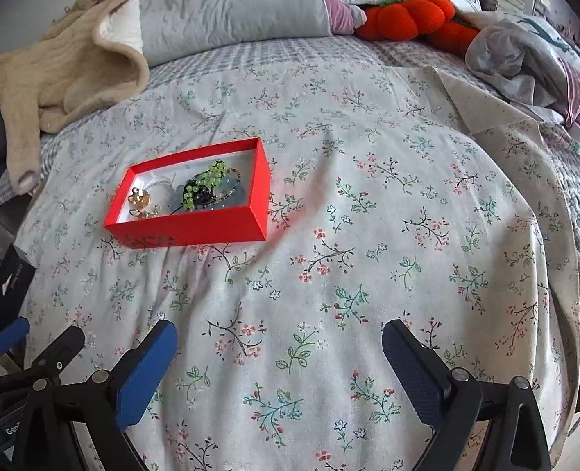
Of the surface at <313, 296> and the surface at <211, 418>, the one in front from the camera's view is the surface at <211, 418>.
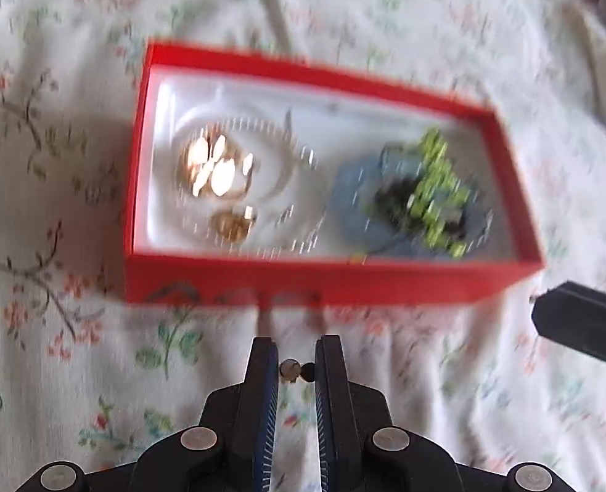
Of the surface at <571, 26> and the surface at <560, 161>, the one in front from the camera's view is the surface at <560, 161>.
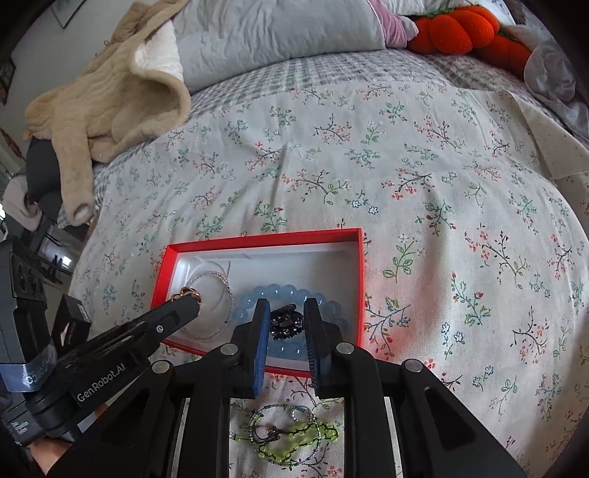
Of the surface at <468, 229> and the surface at <416, 135>, the one in front from the camera's view is the surface at <468, 229>.
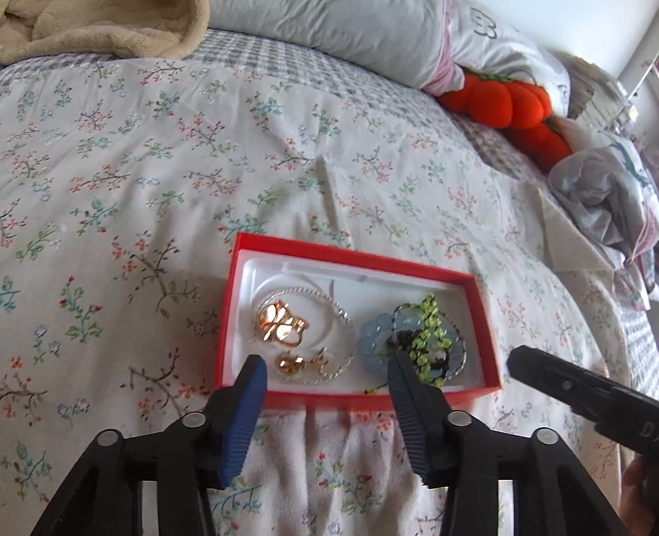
Of the surface at <198, 396> and the surface at <100, 177>, the one in front from the camera's view is the surface at <198, 396>.
